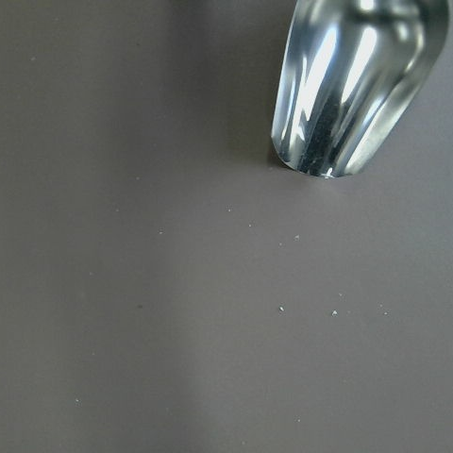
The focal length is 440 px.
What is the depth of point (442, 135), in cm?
31.8
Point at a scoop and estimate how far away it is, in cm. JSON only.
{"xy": [360, 57], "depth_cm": 29.3}
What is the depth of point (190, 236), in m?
0.326
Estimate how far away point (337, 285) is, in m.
0.326
